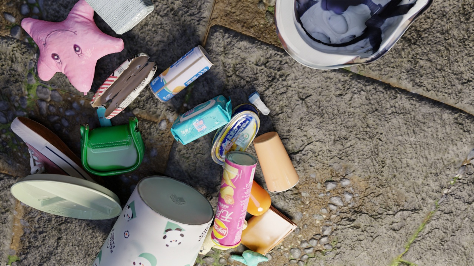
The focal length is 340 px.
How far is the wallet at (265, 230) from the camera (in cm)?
86.7
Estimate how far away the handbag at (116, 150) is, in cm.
74.9
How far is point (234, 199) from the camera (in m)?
0.716
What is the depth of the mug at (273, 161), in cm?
77.4
